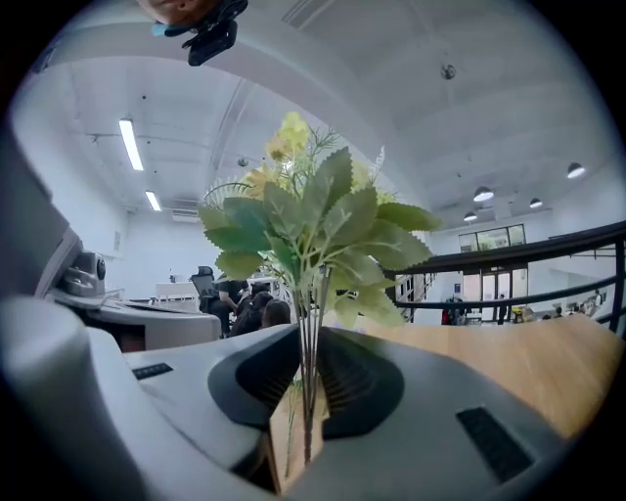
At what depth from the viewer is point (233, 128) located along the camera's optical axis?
6.465 feet

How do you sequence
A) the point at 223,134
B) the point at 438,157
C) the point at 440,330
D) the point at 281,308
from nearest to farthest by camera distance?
the point at 440,330 < the point at 281,308 < the point at 223,134 < the point at 438,157

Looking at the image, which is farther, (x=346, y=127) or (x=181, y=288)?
(x=181, y=288)

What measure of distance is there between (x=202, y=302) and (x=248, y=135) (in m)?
3.155

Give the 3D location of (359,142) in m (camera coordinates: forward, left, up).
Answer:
(1.258, -0.469, 1.079)

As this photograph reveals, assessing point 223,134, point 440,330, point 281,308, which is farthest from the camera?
point 223,134

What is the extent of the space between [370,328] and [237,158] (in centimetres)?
399.1

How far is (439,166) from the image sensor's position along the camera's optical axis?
314.4 centimetres

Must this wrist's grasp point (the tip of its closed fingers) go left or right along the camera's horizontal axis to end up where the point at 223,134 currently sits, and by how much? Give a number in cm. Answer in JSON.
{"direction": "left", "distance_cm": 160.0}

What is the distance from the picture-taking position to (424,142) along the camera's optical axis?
2517mm

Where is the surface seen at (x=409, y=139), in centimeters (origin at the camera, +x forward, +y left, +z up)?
(252.7, -218.3, 249.5)

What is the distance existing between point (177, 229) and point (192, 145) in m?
3.778

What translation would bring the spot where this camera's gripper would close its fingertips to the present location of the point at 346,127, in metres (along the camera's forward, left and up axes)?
(0.970, -0.309, 1.136)

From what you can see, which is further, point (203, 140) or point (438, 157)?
point (438, 157)

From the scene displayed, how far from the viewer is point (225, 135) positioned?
206.5 cm

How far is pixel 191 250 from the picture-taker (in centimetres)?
467.6

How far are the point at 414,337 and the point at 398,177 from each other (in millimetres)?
2189

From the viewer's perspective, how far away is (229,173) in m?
3.444

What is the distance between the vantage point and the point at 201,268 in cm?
222.4

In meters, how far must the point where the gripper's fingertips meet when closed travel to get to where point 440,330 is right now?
0.650

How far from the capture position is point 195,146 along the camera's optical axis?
2.158 metres

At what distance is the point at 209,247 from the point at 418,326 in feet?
21.153

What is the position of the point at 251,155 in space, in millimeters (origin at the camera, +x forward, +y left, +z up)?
(2956, 1412, 2202)

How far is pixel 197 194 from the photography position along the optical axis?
384.5 cm

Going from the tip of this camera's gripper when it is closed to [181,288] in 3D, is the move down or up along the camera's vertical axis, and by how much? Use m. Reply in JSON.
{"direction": "down", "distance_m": 0.885}

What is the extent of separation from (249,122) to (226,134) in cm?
47.6
